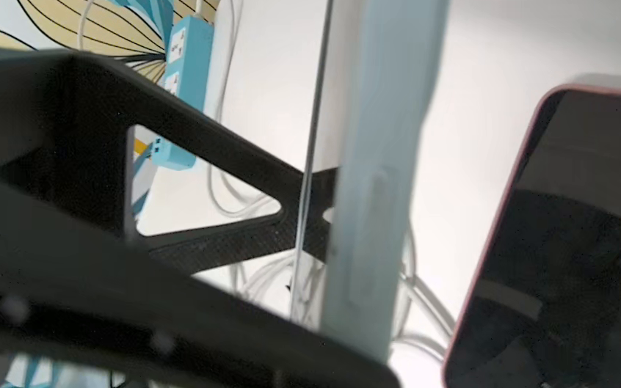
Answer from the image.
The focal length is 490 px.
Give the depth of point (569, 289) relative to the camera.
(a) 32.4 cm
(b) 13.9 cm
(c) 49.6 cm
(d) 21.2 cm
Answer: (d) 21.2 cm
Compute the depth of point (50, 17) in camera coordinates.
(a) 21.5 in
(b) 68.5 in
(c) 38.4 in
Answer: (a) 21.5 in
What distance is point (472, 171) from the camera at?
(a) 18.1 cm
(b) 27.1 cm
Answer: (b) 27.1 cm
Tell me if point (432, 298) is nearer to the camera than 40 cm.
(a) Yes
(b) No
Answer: (a) Yes
